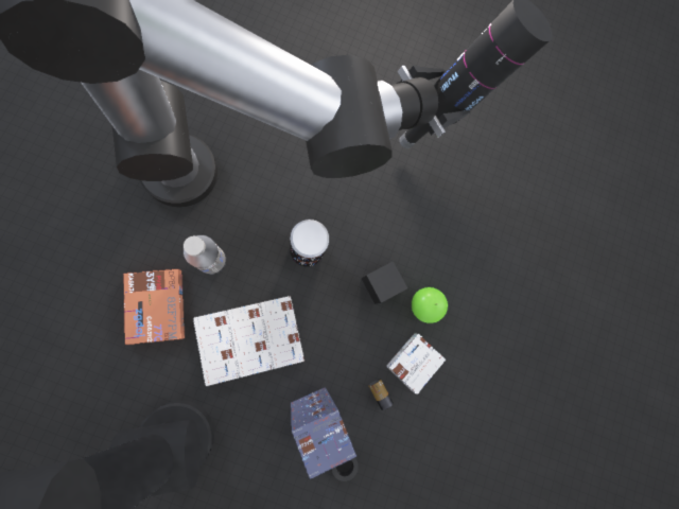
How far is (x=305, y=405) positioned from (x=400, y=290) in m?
0.27

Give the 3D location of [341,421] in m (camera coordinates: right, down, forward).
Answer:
(0.002, 0.233, 0.563)

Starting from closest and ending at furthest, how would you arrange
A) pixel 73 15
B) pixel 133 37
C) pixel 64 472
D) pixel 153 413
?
pixel 64 472 < pixel 73 15 < pixel 133 37 < pixel 153 413

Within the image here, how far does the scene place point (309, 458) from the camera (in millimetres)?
550

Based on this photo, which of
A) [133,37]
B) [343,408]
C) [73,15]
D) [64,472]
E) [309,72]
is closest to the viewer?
[64,472]

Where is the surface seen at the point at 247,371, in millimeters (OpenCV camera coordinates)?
(-167, 214, 736)

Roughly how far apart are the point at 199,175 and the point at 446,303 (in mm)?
527

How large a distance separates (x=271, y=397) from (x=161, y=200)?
16.48 inches

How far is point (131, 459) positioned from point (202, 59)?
1.409ft

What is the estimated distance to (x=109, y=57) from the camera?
0.37 metres

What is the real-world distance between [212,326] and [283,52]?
492 millimetres

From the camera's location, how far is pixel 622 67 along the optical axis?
97.2cm

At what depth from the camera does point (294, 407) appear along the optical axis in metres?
0.69

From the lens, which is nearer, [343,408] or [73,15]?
[73,15]

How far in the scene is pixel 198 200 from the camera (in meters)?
0.78

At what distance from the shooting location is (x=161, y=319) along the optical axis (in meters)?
0.72

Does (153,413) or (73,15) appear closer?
(73,15)

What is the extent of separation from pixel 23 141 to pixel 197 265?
1.478 ft

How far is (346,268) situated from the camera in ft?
2.65

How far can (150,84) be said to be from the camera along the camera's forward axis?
47.8 cm

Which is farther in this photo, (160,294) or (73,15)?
(160,294)

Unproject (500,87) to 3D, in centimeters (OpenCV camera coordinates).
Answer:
(36.7, -38.1, 92.1)

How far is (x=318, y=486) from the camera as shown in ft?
2.41
